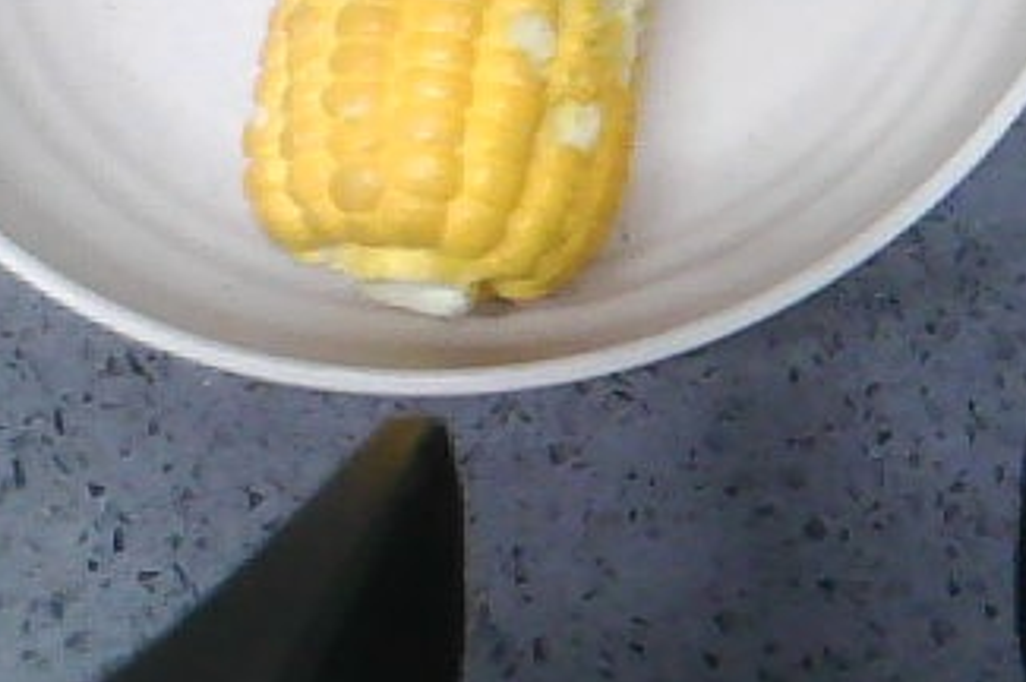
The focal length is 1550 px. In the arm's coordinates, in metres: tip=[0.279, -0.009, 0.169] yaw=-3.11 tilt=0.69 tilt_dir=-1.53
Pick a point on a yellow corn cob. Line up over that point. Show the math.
Yellow corn cob: at (440, 134)
Going straight down, the gripper lands at: (724, 549)
Error right in the image ≈ -0.034 m
Error up in the image ≈ 0.044 m
Image right, in the arm's axes = (cos(yaw), sin(yaw)) = (cos(-3.11), sin(-3.11)) = (-1.000, -0.032)
Image up, in the arm's axes = (-sin(yaw), cos(yaw)) = (0.032, -1.000)
Move = error right × image right + error up × image up = -0.034 × (-1.000, -0.032) + 0.044 × (0.032, -1.000) = (0.035, -0.043) m
Target = tip + move = (0.279, -0.009) + (0.035, -0.043) = (0.314, -0.052) m
Distance to move = √(0.035² + (-0.043)²) = 0.055 m
Lined up before the move (within 0.02 m)? 0.055 ≥ 0.02, so no
